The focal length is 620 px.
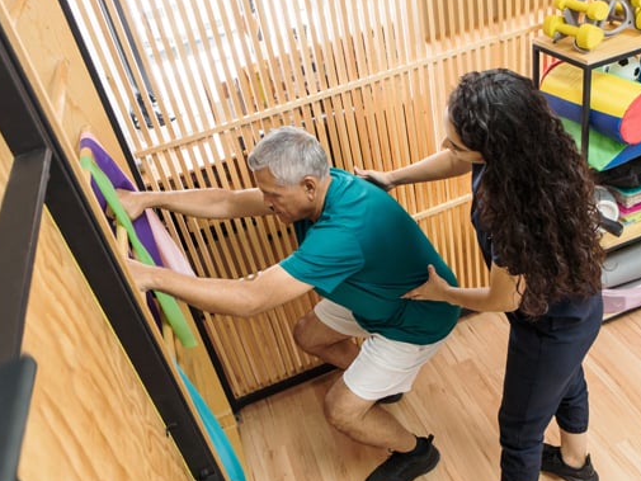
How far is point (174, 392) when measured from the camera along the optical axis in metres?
1.29

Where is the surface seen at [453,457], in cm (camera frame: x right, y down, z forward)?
(51, 83, 231)

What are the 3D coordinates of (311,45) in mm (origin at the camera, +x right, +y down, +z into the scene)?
(-28, -671, 2139)

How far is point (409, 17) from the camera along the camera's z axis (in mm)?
2196

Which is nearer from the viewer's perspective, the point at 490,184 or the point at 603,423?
the point at 490,184

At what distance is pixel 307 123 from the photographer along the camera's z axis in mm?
2252

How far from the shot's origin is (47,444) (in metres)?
0.66

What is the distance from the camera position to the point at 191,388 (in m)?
1.49

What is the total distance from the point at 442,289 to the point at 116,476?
3.82 feet

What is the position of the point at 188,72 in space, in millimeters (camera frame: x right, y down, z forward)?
(-425, -541, 2037)

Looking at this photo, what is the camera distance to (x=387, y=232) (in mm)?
1882

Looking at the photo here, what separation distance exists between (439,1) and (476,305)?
114 centimetres

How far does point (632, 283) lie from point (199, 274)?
6.10 ft

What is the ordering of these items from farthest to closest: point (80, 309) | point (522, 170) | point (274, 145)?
point (274, 145), point (522, 170), point (80, 309)

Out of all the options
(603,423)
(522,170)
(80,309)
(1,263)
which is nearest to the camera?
(1,263)

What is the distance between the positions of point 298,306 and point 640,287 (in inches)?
58.6

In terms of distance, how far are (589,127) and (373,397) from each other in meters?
1.28

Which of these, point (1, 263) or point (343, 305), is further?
point (343, 305)

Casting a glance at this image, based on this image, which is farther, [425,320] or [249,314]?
[425,320]

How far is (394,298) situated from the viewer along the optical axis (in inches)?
78.9

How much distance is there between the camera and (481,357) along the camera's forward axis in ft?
8.83

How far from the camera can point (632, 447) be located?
2154mm

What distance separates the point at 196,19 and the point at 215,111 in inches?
11.7
